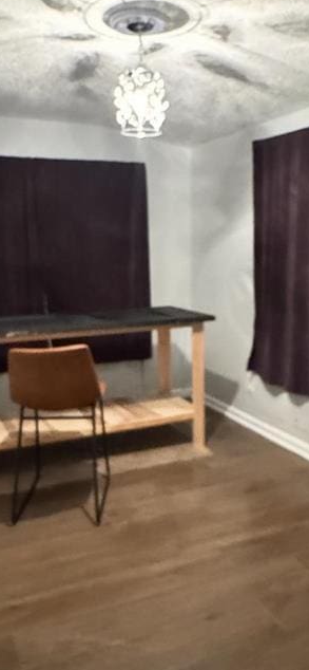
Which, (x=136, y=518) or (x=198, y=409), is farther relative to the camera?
(x=198, y=409)

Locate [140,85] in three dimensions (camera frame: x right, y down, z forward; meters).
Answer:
(-0.05, -0.94, 1.84)

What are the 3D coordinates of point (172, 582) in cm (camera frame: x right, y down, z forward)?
(7, 93, 208)

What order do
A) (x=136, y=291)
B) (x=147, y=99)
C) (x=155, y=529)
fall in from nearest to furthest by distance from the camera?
(x=147, y=99), (x=155, y=529), (x=136, y=291)

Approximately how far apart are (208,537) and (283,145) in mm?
2161

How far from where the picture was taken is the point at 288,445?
10.9 ft

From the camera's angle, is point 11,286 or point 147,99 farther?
point 11,286

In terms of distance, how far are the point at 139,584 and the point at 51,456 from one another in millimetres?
1379

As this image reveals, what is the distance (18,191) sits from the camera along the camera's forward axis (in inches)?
136

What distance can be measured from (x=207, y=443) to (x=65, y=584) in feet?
4.99

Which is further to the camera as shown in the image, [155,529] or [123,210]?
[123,210]

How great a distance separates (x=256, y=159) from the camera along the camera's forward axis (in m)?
3.19

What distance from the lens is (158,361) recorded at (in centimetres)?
378

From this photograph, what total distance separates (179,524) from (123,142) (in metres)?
2.63

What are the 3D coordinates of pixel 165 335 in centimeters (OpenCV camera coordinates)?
(8, -1, 353)

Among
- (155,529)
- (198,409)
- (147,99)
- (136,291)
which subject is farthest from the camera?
(136,291)

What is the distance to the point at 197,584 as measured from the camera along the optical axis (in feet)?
6.76

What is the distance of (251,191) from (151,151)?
941mm

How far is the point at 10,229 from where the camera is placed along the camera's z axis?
3.48 metres

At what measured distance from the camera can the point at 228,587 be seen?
204 cm

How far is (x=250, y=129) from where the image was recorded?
331 centimetres

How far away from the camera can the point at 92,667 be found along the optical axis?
5.61 ft

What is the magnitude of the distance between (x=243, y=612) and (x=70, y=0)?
2.15 meters
